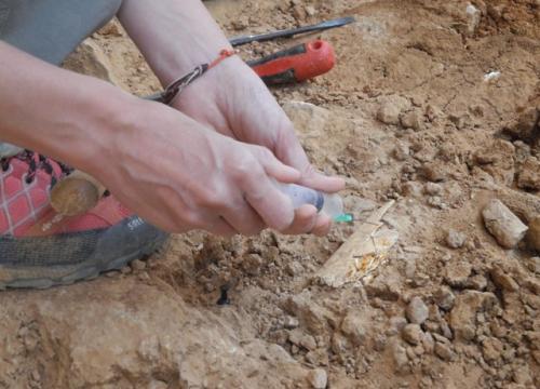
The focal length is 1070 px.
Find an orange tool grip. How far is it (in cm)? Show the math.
Pixel: (296, 63)
Opposite edges: (255, 71), (334, 54)
Apparent size = √((334 − 255)² + (71 − 54)²) = 81 px
Real size ≈ 7.1 cm
Distance from the camera = focal length × real size ÷ apparent size = 1070 × 7.1 ÷ 81 = 93.8 cm
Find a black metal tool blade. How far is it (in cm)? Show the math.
Pixel: (292, 31)
Opposite edges: (230, 42), (355, 19)
Apparent size = √((355 − 230)² + (42 − 19)²) = 127 px
Real size ≈ 12.1 cm
Distance from the camera = focal length × real size ÷ apparent size = 1070 × 12.1 ÷ 127 = 101.9 cm
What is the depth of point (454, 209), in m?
0.81
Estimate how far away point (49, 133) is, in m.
0.62
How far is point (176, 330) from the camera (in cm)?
72.3
